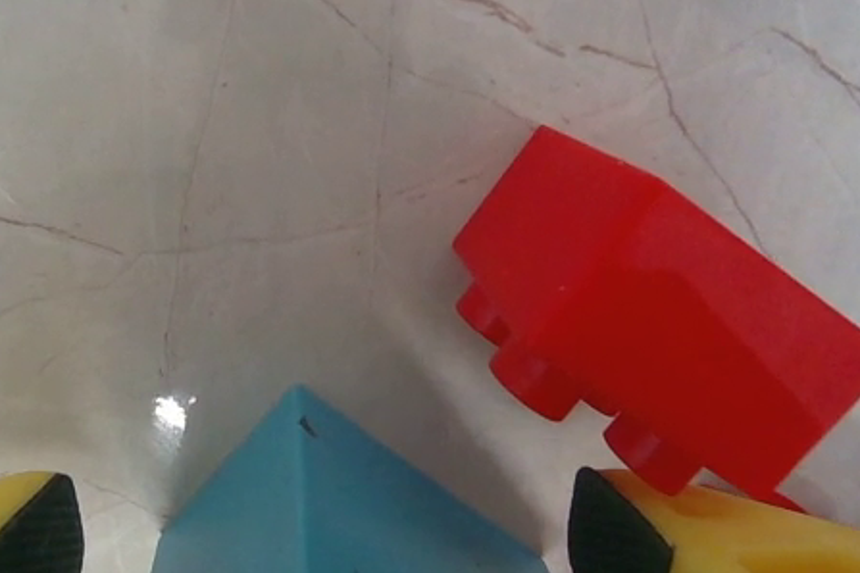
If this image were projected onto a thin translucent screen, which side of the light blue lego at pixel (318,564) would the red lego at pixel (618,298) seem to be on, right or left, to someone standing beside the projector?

right

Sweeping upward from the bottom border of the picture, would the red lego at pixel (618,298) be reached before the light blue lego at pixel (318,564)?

no

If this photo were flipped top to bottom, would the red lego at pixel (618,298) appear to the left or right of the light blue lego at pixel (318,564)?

right

